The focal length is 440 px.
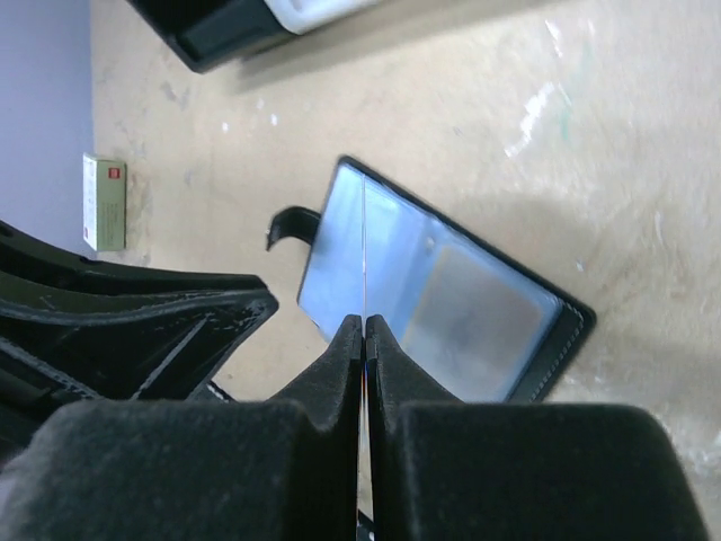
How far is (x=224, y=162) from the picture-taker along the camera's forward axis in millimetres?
358

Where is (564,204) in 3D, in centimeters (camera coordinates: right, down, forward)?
(7.5, -2.7, 16.8)

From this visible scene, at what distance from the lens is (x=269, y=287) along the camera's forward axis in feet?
1.061

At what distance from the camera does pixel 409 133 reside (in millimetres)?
219

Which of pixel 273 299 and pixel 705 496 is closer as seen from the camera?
pixel 705 496

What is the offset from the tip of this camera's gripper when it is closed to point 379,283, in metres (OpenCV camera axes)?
(0.007, -0.012, 0.081)

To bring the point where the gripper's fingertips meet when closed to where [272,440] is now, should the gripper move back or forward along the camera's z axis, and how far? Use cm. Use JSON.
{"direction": "back", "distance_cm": 11.7}

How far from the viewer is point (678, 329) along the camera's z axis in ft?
0.474

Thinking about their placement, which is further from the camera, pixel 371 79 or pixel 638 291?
pixel 371 79

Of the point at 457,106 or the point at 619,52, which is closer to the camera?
the point at 619,52

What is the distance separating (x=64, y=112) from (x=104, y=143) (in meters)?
0.105

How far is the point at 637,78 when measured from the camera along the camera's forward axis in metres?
0.147

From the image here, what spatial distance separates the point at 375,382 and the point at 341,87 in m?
0.207

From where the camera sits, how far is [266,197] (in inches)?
12.48

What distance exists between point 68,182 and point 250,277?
600 mm

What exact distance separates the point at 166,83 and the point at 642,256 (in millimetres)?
443

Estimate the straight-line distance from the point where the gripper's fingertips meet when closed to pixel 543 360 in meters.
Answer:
0.076

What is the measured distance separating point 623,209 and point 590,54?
57mm

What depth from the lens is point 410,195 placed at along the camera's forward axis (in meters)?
0.221

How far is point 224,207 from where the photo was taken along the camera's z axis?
363mm

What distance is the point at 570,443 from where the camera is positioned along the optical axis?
0.106ft

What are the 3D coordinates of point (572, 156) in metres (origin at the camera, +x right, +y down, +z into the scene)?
(0.076, -0.045, 0.164)

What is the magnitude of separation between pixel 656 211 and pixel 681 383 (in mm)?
58

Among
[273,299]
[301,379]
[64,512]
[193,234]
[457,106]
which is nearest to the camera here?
[64,512]

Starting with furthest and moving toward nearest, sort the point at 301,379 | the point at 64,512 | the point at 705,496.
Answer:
1. the point at 705,496
2. the point at 301,379
3. the point at 64,512

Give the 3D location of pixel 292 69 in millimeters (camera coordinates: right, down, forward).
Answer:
(-49, -133, 283)

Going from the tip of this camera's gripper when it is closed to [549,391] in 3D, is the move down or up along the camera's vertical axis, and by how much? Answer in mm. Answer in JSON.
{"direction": "down", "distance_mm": 30}
